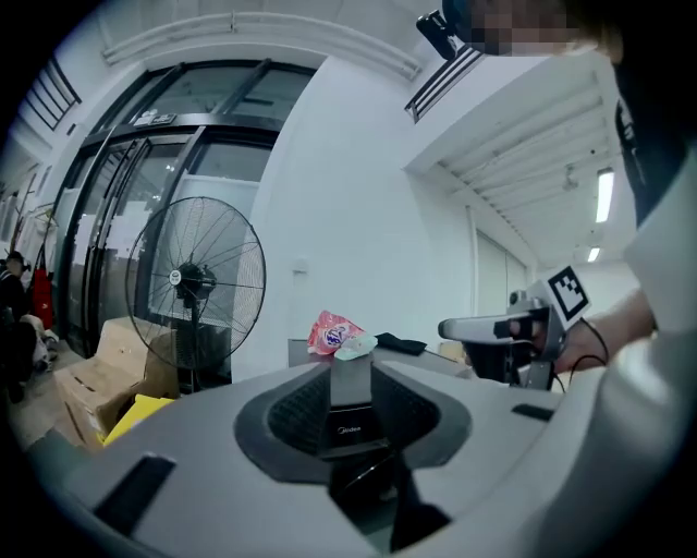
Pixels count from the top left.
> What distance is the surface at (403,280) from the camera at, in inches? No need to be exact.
It's roughly 52 in from the lens.
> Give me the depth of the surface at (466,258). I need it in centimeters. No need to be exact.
Roughly 173 cm.
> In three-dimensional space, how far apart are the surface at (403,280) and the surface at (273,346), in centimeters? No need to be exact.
It's about 108 cm.
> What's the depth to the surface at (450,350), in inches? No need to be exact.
The depth is 52 in.
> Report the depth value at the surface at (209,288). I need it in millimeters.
Estimated at 694 mm.
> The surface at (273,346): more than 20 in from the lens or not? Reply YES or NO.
YES
